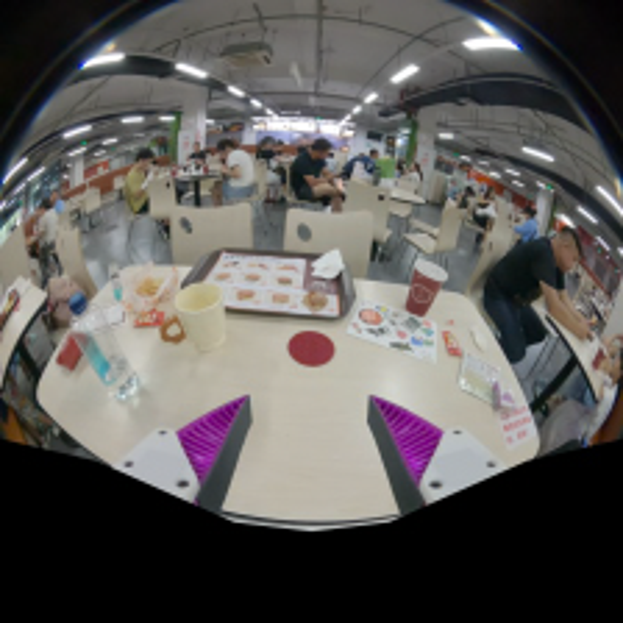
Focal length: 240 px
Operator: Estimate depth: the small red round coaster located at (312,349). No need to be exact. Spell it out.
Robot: Forty-six centimetres
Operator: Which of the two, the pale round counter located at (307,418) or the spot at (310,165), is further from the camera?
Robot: The spot at (310,165)
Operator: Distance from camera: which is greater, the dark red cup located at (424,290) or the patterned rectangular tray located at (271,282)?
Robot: The patterned rectangular tray
